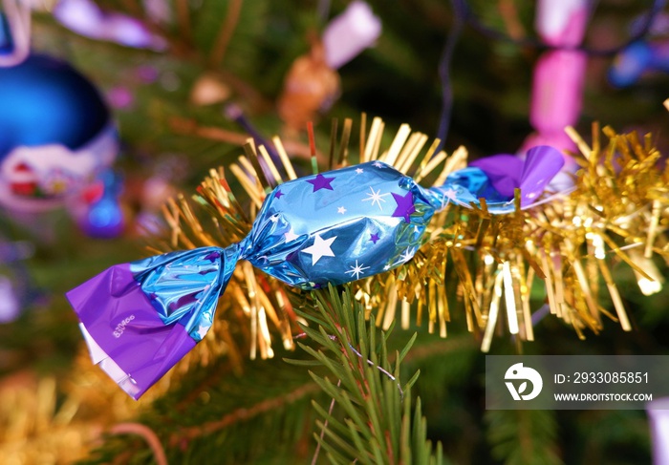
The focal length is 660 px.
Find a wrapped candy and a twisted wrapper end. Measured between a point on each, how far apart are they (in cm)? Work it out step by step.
Wrapped candy: at (289, 253), depth ≈ 11.8 cm
Twisted wrapper end: at (151, 312), depth ≈ 12.1 cm
Offset across the image ≈ 2.8 cm
Depth offset = 12.1 − 11.8 = 0.3 cm
Total distance = √(offset across the image² + depth offset²) = √(2.8² + 0.3²) = 2.8 cm
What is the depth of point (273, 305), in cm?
14.0
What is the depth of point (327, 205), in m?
0.119
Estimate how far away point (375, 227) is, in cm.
11.8
